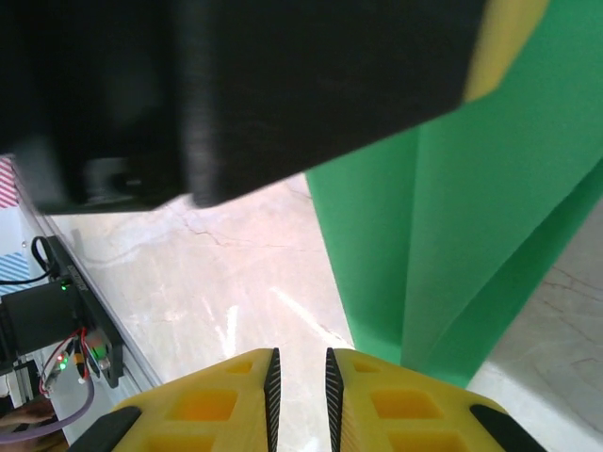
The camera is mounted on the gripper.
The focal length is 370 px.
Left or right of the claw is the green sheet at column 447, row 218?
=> Right
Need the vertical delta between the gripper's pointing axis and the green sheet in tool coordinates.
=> Up: 38mm
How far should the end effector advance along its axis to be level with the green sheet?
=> 8mm
